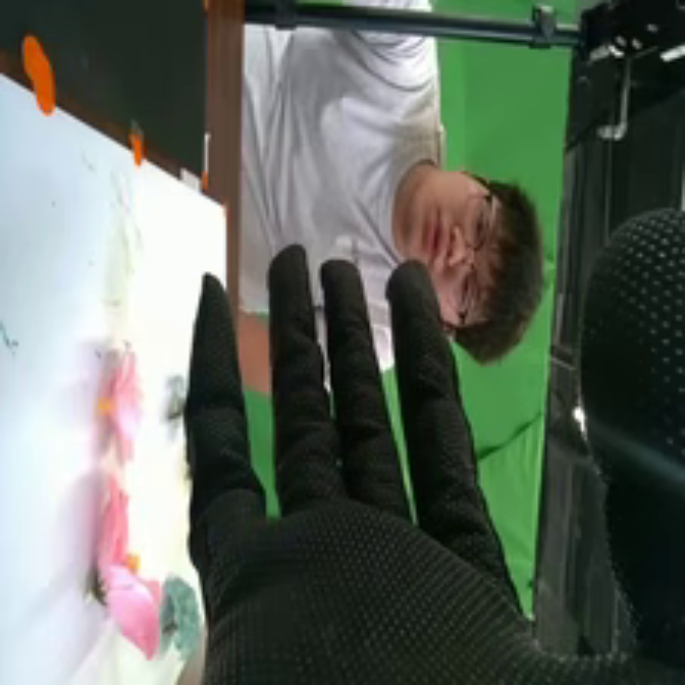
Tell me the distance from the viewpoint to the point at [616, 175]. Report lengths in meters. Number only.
2.112
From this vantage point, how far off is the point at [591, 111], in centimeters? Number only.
227.1
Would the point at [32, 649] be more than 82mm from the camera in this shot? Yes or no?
yes
